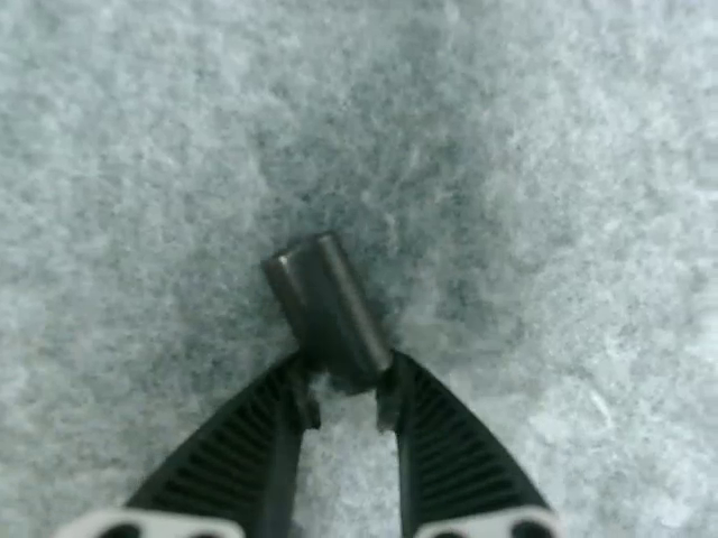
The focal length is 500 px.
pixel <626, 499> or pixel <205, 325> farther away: Pixel <626, 499>.
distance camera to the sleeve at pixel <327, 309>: 11.6 centimetres.
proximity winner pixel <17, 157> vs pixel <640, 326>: Pixel <17, 157>.
